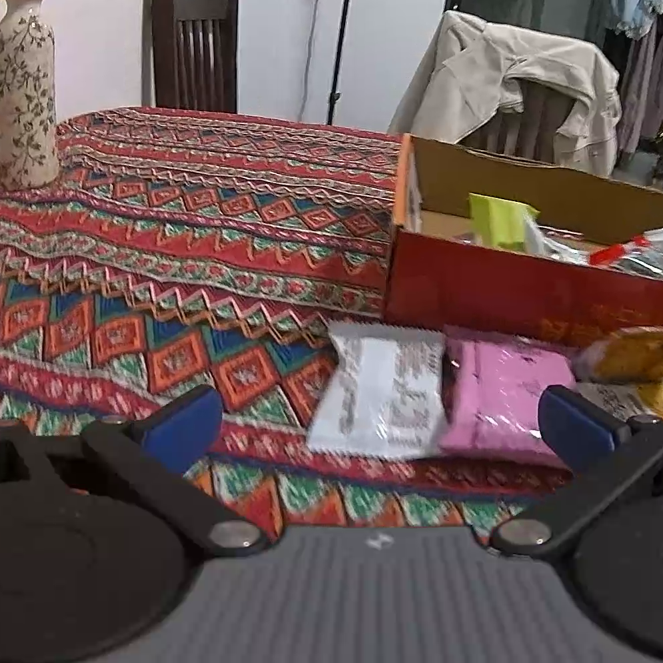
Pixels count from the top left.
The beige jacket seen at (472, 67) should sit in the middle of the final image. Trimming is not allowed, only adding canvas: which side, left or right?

right

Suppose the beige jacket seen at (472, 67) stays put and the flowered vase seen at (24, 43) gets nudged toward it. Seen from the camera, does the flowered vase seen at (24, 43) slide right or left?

right

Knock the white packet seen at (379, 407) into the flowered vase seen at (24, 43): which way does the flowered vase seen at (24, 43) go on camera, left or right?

left

